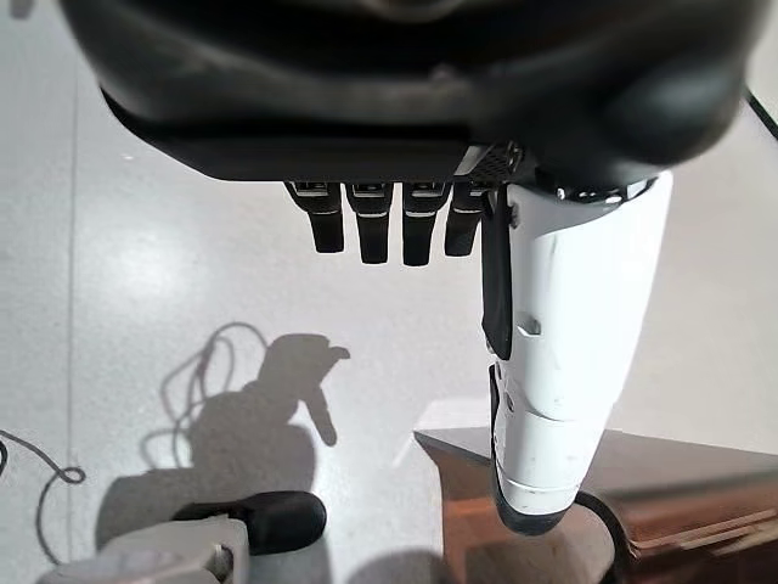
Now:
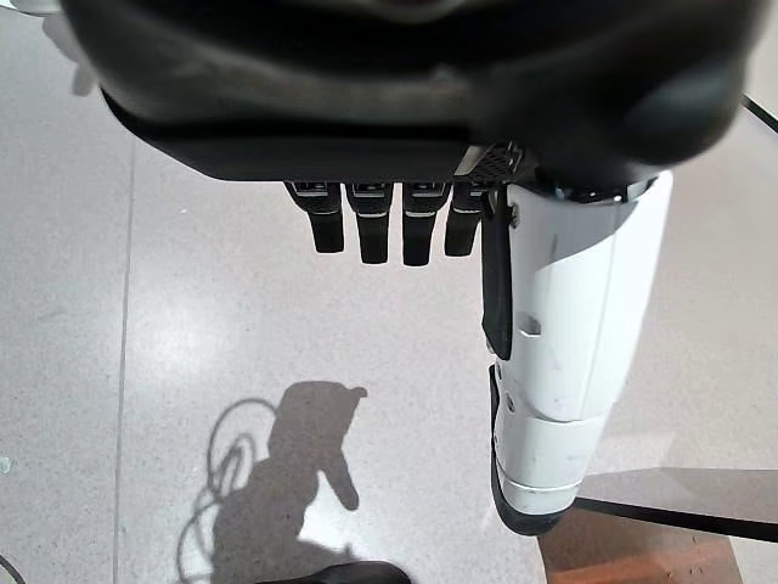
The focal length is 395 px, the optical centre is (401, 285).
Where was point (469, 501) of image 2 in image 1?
[385, 444]
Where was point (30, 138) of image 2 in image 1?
out of view
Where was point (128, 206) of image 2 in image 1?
[71, 151]
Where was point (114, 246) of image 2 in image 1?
[59, 193]
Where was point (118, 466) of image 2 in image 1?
[69, 404]
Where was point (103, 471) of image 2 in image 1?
[55, 408]
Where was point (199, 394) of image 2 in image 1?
[145, 343]
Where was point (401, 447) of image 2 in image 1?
[330, 396]
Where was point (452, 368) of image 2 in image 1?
[386, 328]
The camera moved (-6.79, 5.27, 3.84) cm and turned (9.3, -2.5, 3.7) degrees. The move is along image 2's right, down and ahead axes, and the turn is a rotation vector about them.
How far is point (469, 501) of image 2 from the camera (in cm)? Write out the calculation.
In image 1: (385, 444)
Lens distortion: small
Corrected for the turn = (385, 444) rotated by (-9.3, 2.5, -3.7) degrees = (415, 525)
Shift in x = 415 - 469 = -54 px
Pixels from centre = 415 - 401 = 14 px
Depth = (focal length * move right - pixels from centre * move ahead) / shift = (395 * (-6.79) - 14 * 3.84) / (-54) = (-2682.05 - 53.76) / (-54) = -2735.81 / (-54) = 50.7 cm
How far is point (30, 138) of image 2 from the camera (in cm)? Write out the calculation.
In image 1: out of view, so can't triangulate
Estimated depth ≈ 68.1 cm
